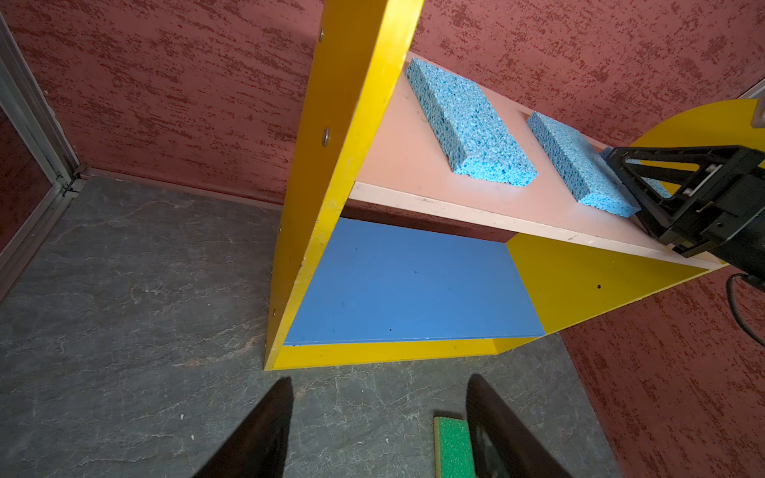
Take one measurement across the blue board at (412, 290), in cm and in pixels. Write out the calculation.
True size ≈ 19.8 cm
Edges: (410, 229), (414, 340)
Apparent size = √((414 − 410)² + (340 − 229)²) = 111 px
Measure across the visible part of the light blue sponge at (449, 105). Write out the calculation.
True size ≈ 12.5 cm
Edges: (417, 58), (503, 182)
Apparent size = √((503 − 417)² + (182 − 58)²) = 151 px
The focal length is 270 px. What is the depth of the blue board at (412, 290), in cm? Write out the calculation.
Depth = focal length × true size / apparent size = 270 × 19.8 / 111 = 48.2 cm
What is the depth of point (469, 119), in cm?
20.9
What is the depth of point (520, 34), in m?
0.400
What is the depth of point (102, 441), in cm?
32.7
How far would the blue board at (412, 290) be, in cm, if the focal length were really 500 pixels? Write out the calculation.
Depth = focal length × true size / apparent size = 500 × 19.8 / 111 = 89.2 cm
